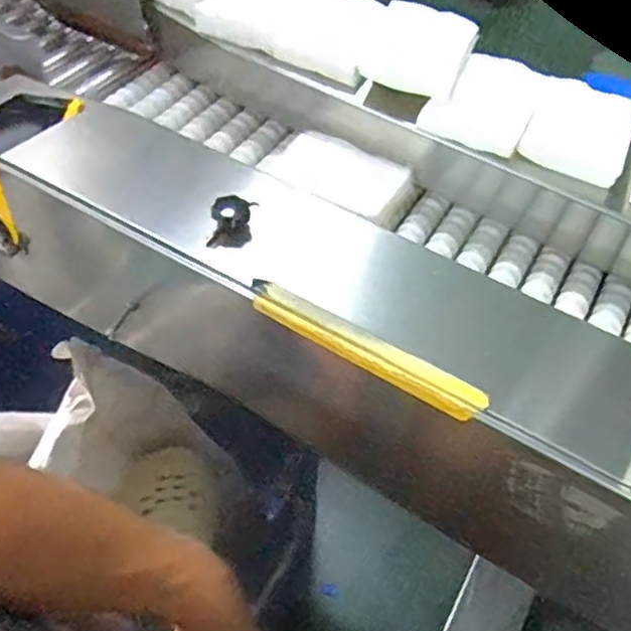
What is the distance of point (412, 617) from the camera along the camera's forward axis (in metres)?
1.064

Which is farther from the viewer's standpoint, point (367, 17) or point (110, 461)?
point (110, 461)

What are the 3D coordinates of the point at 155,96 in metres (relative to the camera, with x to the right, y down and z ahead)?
(-0.147, -0.202, 0.604)

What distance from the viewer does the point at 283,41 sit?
0.541m

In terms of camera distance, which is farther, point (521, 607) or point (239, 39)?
point (521, 607)

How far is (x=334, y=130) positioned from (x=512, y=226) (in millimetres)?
174

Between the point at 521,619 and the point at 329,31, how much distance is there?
90.3 centimetres

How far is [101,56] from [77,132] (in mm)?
207

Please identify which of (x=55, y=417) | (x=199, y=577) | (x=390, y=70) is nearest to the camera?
(x=199, y=577)

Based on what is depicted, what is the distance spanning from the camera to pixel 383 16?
1.768 ft

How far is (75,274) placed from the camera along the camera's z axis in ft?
2.583

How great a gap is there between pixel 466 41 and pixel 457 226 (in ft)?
0.485

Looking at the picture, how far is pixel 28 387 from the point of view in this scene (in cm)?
94.6

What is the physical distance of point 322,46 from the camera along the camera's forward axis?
535mm

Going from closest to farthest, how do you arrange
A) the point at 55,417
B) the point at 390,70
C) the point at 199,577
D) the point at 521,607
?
the point at 199,577, the point at 390,70, the point at 55,417, the point at 521,607

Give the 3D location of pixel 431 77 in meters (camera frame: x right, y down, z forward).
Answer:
(0.089, -0.183, 0.502)

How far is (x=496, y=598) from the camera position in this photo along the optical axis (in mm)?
1021

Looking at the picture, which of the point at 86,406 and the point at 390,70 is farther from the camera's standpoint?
the point at 86,406

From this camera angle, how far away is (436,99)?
1.626 ft

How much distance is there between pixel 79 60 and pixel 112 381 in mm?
318

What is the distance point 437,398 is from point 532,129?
0.239 m

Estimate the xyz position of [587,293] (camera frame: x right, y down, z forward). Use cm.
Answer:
(20.8, -1.7, 49.5)

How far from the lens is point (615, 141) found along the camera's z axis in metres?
0.478
